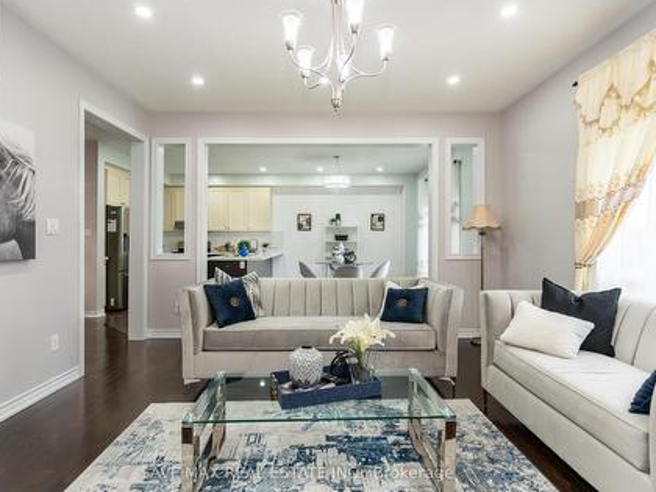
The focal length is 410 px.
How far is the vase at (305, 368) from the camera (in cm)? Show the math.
Edges: (305, 345), (305, 386)
True span ≈ 22.0 cm
Apparent span = 386 - 345 = 41 px
Distance from the camera = focal length · true span / apparent span = 410 · 22.0 / 41 = 220.0 cm
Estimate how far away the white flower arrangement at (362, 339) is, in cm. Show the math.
Edges: (329, 342), (395, 335)
True span ≈ 36.6 cm
Apparent span = √((395 - 329)² + (342 - 335)²) = 66 px
Distance from the camera = focal length · true span / apparent span = 410 · 36.6 / 66 = 227.4 cm
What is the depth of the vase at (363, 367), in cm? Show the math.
Edges: (362, 352), (362, 382)
True span ≈ 17.0 cm
Apparent span = 382 - 352 = 30 px
Distance from the camera = focal length · true span / apparent span = 410 · 17.0 / 30 = 232.3 cm
